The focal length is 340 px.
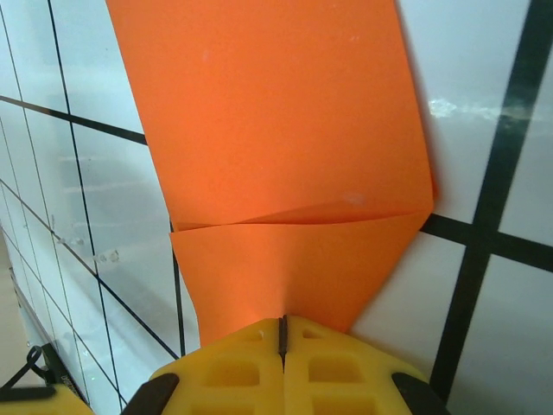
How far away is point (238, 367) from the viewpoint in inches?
2.80

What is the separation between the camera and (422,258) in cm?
6.4

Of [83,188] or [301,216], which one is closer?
[301,216]

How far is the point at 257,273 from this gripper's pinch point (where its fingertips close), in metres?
0.019

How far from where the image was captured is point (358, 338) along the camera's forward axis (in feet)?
0.262

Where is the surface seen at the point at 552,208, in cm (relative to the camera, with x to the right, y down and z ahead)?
(4.0, 0.0, 4.9)

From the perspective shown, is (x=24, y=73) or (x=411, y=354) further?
(x=24, y=73)

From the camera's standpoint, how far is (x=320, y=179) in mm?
76

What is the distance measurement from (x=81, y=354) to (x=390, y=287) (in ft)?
1.150

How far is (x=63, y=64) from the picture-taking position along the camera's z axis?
6.67 inches

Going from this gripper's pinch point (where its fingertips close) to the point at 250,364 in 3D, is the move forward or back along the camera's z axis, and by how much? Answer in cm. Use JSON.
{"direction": "back", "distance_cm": 2.3}

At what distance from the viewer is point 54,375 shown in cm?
42.9

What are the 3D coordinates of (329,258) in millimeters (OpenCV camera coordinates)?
(12, 11, 78)

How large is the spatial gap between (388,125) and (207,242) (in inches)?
2.78

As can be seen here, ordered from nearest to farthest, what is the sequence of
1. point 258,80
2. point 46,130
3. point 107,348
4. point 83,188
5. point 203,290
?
point 258,80 < point 203,290 < point 83,188 < point 46,130 < point 107,348

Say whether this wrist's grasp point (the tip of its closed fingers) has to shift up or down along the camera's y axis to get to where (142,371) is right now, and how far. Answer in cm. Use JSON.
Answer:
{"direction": "down", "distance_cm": 6.1}

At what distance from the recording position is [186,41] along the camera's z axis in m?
0.096

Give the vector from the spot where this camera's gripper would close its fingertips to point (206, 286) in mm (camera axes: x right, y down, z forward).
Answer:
(-27, -8, 27)

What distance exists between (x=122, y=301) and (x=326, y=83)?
179 millimetres

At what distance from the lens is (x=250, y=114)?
0.086 m

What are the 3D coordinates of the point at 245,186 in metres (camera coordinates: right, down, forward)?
(-0.008, -0.007, 0.094)

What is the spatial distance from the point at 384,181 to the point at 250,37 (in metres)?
0.046

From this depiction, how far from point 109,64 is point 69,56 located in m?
0.045

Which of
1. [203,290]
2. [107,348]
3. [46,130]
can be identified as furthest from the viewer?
[107,348]

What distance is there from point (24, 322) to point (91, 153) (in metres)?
0.598

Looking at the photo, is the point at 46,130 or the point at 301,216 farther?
the point at 46,130

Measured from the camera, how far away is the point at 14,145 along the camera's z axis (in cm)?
30.3
